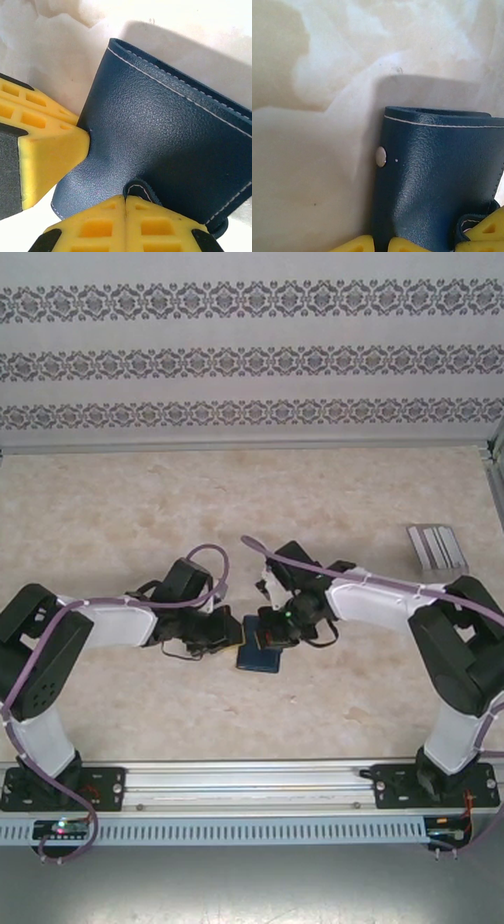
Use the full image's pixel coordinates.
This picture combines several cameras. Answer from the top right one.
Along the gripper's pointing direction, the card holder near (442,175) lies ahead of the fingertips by 0.4 in.
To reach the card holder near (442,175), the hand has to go right.
